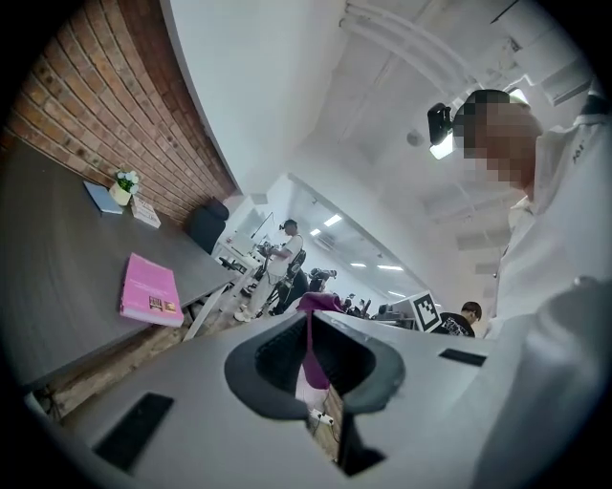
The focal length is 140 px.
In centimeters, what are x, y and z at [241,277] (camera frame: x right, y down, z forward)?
(-88.5, 48.7, 176.5)

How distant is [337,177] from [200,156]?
1833mm

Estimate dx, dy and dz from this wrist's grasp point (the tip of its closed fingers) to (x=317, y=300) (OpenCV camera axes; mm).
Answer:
(6, 40, 104)

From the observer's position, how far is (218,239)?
165.5 centimetres

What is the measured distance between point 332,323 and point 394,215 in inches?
106.91

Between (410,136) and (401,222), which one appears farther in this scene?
(401,222)

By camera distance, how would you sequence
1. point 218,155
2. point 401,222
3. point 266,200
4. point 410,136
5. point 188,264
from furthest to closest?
point 401,222
point 266,200
point 410,136
point 218,155
point 188,264

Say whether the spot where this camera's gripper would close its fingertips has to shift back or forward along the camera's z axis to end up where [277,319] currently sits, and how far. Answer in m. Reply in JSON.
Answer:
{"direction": "back", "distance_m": 0.019}

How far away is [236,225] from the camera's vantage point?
77.14 inches

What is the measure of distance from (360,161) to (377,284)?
4620 mm

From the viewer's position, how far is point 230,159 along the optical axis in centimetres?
106.0

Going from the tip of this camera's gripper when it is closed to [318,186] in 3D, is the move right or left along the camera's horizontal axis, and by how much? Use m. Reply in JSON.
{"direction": "right", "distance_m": 0.139}

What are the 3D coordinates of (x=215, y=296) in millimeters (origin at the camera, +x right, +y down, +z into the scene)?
(-669, 404, 894)

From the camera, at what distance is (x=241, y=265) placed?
1.88 m

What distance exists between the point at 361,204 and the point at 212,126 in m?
2.10

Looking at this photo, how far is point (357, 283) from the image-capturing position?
5323mm

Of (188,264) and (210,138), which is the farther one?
(210,138)

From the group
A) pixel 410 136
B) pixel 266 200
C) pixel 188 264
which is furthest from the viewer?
pixel 266 200

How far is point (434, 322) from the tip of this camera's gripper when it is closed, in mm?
221

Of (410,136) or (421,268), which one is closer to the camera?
(410,136)

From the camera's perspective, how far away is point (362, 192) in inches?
86.81

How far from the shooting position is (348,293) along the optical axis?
17.066ft

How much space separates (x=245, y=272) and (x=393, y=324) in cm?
194.1

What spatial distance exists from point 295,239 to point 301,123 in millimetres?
1642

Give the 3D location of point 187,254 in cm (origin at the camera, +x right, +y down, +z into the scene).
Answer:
(-69.7, 8.1, 68.9)

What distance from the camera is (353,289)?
5.25 m

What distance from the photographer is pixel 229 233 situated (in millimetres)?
1889
